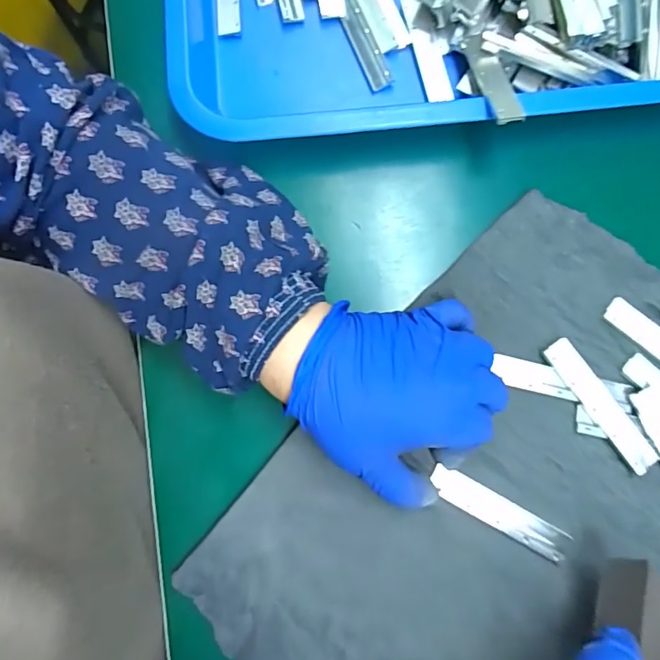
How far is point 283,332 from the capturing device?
24.4 centimetres

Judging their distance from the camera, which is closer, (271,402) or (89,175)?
(89,175)

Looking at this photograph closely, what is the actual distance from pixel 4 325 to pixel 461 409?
206 mm

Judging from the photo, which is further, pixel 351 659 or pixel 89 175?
pixel 351 659

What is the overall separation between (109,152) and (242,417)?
16.6 cm

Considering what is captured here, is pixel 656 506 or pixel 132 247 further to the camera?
pixel 656 506

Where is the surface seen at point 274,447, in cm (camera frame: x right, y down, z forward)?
(-3.2, 6.5, 29.7)

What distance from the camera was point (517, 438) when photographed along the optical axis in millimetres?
297

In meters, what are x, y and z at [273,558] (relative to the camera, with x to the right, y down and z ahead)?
(-0.031, 0.122, 0.292)

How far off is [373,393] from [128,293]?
0.444ft

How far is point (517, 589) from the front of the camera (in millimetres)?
291

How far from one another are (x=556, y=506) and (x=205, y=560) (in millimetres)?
199

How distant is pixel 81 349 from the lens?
0.244 meters

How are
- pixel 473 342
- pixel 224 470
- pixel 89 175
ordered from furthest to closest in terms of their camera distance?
pixel 224 470 > pixel 473 342 > pixel 89 175

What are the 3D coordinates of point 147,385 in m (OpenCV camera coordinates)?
(-0.111, 0.031, 0.307)

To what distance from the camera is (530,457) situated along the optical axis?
29.7 centimetres

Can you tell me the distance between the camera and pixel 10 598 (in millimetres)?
187

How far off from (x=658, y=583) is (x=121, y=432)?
0.913ft

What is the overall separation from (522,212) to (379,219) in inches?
3.65

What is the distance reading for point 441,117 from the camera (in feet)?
0.917

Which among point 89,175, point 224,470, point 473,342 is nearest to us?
point 89,175

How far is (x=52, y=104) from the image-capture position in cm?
22.3

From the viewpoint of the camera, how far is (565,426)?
0.298 meters
